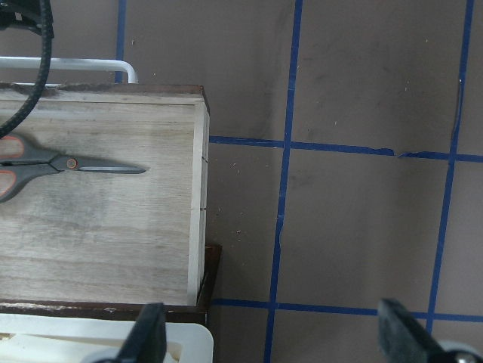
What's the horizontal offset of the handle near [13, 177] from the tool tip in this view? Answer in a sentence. It comes to 0.267 m to the left.
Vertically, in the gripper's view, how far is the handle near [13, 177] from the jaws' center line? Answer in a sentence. Offset is 0.040 m up.
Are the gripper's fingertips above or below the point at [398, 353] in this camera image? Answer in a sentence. The gripper's fingertips appear above the point at [398, 353] in the camera image.
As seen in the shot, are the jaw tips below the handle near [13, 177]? Yes.
